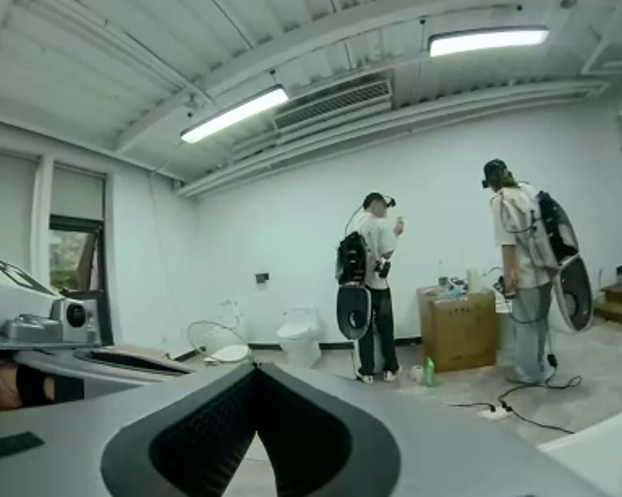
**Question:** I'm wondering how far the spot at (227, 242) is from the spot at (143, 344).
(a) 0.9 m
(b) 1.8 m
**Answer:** (b) 1.8 m

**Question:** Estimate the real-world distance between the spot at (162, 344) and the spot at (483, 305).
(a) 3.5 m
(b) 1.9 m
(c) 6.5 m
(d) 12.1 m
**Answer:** (a) 3.5 m

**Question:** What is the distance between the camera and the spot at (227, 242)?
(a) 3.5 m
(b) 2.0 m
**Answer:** (a) 3.5 m

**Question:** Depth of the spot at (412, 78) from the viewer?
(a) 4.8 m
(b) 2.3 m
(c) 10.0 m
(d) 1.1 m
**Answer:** (b) 2.3 m

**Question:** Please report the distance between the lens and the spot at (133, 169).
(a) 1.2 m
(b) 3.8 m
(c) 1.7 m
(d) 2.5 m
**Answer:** (d) 2.5 m

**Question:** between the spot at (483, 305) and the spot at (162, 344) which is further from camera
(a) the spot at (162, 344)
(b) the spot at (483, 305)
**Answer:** (a) the spot at (162, 344)

